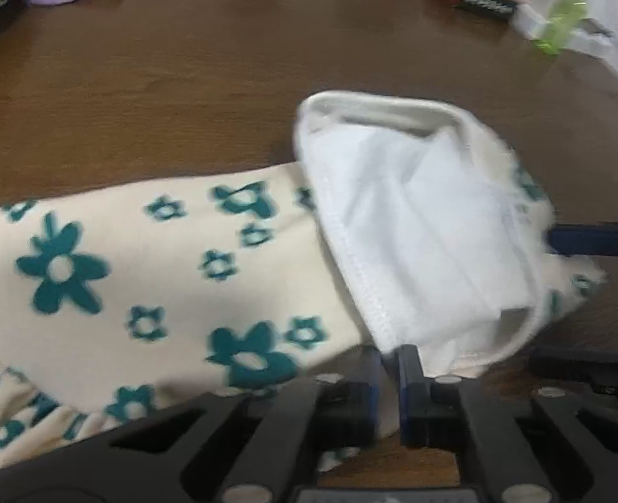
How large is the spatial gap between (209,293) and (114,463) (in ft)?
0.299

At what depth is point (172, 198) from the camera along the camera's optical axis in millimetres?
174

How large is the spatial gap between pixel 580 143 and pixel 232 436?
0.409 meters

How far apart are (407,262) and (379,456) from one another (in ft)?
0.241

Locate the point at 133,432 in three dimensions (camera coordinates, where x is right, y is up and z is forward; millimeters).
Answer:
(-34, -33, 81)

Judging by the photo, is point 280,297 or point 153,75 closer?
point 280,297

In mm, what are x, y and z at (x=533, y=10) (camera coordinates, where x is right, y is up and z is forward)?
(287, 323, 521)

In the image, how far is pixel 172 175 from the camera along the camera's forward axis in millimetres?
211

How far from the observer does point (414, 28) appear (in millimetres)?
410

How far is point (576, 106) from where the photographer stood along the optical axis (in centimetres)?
42.9

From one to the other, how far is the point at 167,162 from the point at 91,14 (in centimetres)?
16.3

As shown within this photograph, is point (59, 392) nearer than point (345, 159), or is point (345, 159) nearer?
point (59, 392)

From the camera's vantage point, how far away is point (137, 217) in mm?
162

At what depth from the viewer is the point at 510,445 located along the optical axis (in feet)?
0.237

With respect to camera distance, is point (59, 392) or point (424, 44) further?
point (424, 44)

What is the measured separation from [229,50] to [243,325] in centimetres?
20.6

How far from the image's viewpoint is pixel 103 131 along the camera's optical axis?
8.44 inches

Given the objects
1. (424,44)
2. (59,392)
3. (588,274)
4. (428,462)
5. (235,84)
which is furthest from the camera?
(424,44)

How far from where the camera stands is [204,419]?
3.44 inches

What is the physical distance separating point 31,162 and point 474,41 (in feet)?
1.410

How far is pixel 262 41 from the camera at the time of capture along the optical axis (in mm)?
309

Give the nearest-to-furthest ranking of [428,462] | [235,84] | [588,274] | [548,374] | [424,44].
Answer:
1. [428,462]
2. [548,374]
3. [588,274]
4. [235,84]
5. [424,44]

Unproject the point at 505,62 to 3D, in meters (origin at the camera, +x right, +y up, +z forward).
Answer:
(0.197, 0.197, 0.432)
